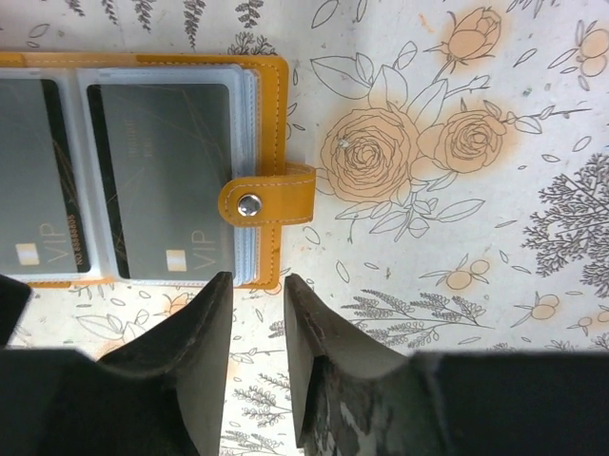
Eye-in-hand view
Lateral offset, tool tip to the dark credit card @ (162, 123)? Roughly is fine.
0.04 meters to the left.
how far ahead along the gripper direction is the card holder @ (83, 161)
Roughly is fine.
0.05 meters.
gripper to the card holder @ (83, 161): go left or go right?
Left.
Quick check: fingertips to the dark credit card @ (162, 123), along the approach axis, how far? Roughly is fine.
0.05 meters.
